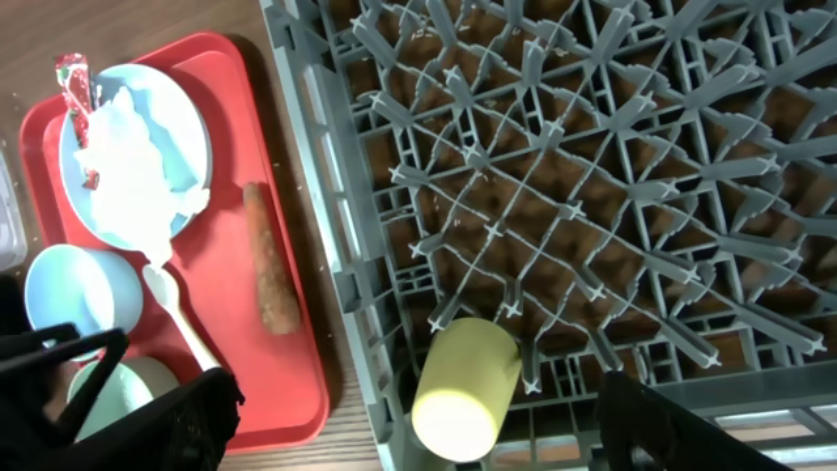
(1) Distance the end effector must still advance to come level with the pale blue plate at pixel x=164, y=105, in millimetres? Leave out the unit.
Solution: 367
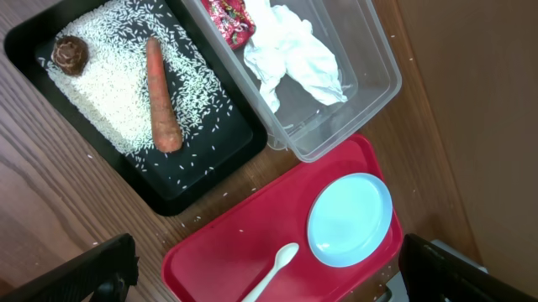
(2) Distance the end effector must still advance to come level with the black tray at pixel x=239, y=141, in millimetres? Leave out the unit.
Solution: 309
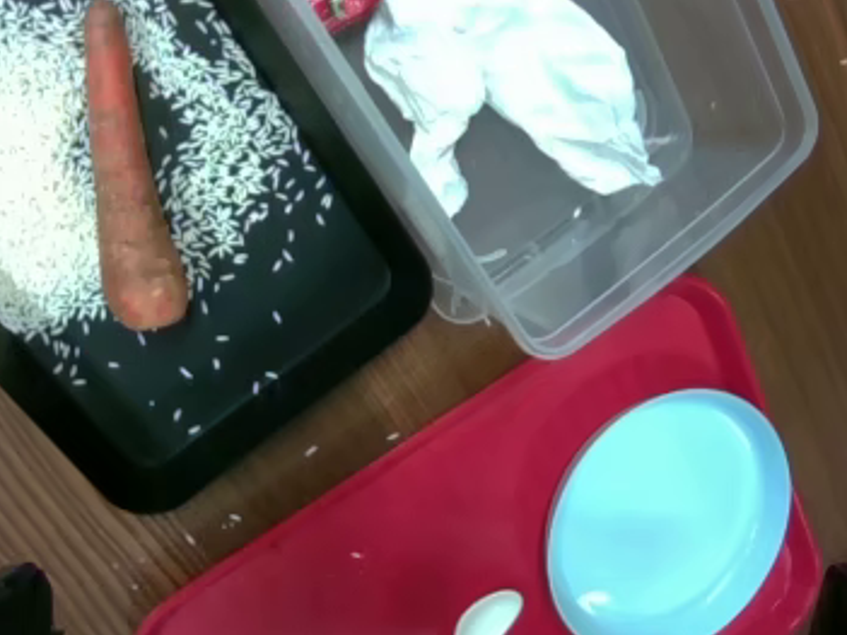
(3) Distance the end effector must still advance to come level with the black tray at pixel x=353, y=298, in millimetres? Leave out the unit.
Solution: 309
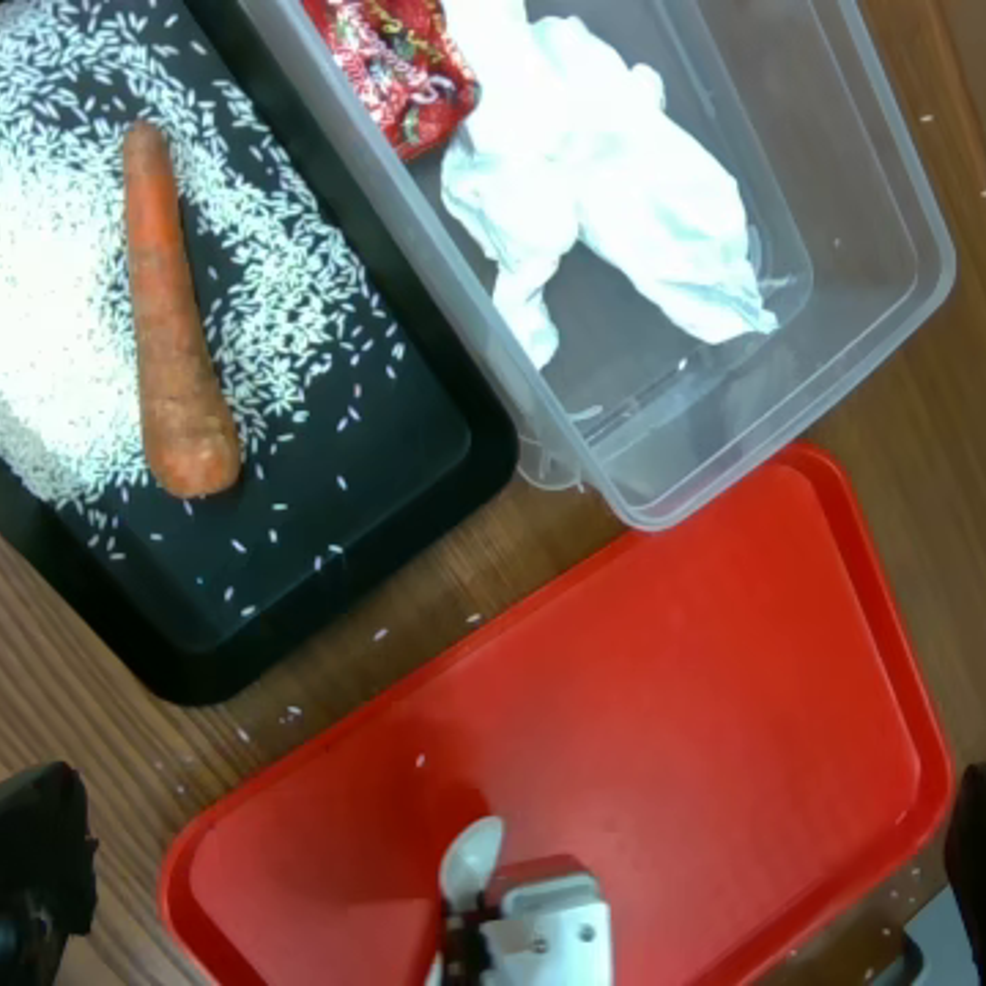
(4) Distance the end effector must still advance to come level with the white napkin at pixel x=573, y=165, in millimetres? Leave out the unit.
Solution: 327
